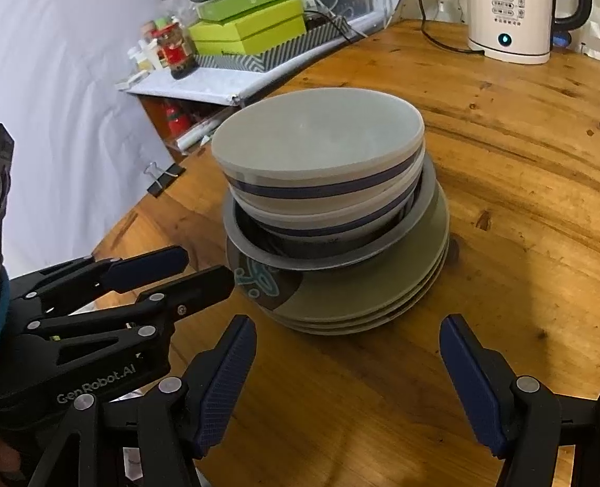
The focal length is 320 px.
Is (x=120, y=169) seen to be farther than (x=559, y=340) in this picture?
Yes

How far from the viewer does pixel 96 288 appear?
16.8 cm

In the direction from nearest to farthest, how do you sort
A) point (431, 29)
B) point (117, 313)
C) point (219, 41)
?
point (117, 313), point (431, 29), point (219, 41)

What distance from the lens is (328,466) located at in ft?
0.478

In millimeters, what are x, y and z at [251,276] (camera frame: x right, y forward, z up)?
(-31, 199, -20)

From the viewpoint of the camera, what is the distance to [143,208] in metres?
0.350

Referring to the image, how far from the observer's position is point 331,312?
167 mm

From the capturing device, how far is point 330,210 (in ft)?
0.449

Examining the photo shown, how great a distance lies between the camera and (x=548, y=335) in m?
0.145

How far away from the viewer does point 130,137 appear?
1.006 m

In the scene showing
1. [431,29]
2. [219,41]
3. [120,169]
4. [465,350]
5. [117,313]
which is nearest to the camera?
[465,350]

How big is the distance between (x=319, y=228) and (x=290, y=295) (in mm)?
55

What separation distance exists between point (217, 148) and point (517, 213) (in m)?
0.212

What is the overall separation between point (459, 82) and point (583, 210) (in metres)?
0.236

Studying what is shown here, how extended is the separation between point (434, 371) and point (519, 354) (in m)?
0.053

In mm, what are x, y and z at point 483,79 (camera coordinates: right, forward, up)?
(230, 326, 214)

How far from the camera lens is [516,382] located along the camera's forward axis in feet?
0.220

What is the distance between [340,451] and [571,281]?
18.3 cm

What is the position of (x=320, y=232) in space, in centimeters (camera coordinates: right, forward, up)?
(0.9, 14.7, 0.5)

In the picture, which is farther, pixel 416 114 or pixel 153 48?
pixel 153 48

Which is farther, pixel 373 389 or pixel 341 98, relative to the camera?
pixel 341 98

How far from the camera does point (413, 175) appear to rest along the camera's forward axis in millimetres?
144

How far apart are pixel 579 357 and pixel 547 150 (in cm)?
20.0
